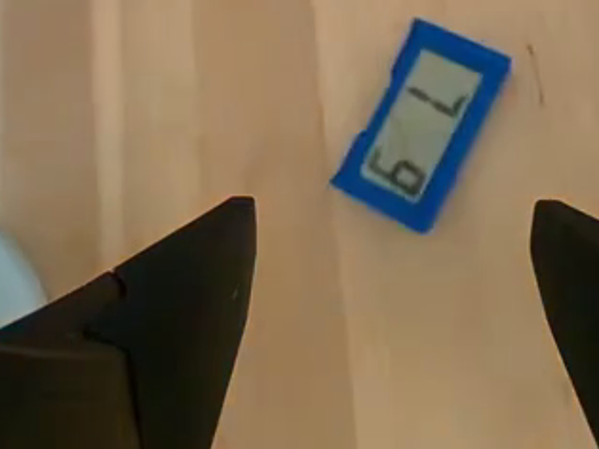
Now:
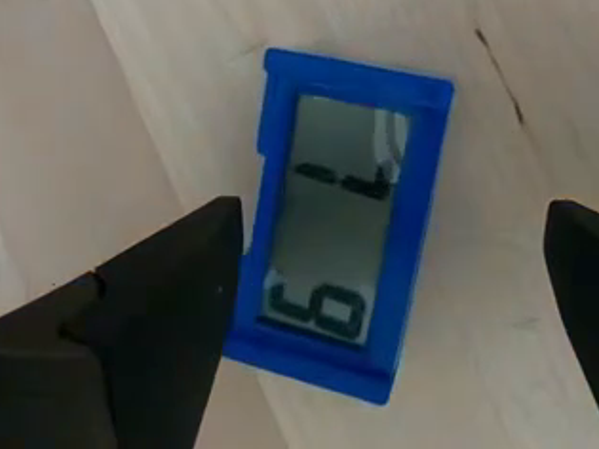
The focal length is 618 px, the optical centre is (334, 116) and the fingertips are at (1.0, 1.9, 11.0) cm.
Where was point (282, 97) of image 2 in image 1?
[412, 47]
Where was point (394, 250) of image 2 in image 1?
[452, 149]
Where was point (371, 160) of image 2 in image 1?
[452, 95]
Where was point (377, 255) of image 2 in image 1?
[441, 150]
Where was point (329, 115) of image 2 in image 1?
[436, 64]
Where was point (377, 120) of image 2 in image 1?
[462, 73]
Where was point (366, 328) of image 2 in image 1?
[422, 190]
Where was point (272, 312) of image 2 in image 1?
[368, 171]
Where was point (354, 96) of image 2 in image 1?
[453, 56]
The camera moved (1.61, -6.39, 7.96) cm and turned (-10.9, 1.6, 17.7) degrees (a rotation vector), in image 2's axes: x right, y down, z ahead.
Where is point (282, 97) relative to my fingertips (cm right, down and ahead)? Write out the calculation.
In image 1: (412, 47)
Lens distortion: small
Corrected for the turn = (412, 47) rotated by (10.9, -1.6, -17.7) degrees = (354, -93)
Parallax in y = -93 - 97 = -190 px
Pixels from centre = -93 - 116 = -209 px
Depth = (focal length * move down - pixels from centre * move ahead) / parallax = (618 * (-6.39) - (-209) * 7.96) / (-190) = (-3949.02 - (-1663.64)) / (-190) = -2285.38 / (-190) = 12.0 cm
Right of the camera = (x - centre x) * depth / focal length = (282 - 334) * 12.0 / 618 = -1.0 cm
Down from the camera = (y - centre y) * depth / focal length = (97 - 116) * 12.0 / 618 = -0.4 cm
Offset = (right, down, depth) - fingertips = (-1.0, -0.4, 12.0) - (1.0, 1.9, 11.0) = (-2.0, -2.3, 1.0) cm
Would closing now pinch that exact spot? no
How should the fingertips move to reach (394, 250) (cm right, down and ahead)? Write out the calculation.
In image 1: (452, 149)
Lens distortion: small
Corrected for the turn = (452, 149) rotated by (10.9, -1.6, -17.7) degrees = (422, -2)
Parallax in y = -2 - 250 = -252 px
Pixels from centre = -2 - 116 = -118 px
Depth = (focal length * move down - pixels from centre * move ahead) / parallax = (618 * (-6.39) - (-118) * 7.96) / (-252) = (-3949.02 - (-939.28)) / (-252) = -3009.74 / (-252) = 11.9 cm
Right of the camera = (x - centre x) * depth / focal length = (394 - 334) * 11.9 / 618 = 1.2 cm
Down from the camera = (y - centre y) * depth / focal length = (250 - 116) * 11.9 / 618 = 2.6 cm
Offset = (right, down, depth) - fingertips = (1.2, 2.6, 11.9) - (1.0, 1.9, 11.0) = (0.2, 0.7, 0.9) cm
Would closing now pinch that exact spot? maybe
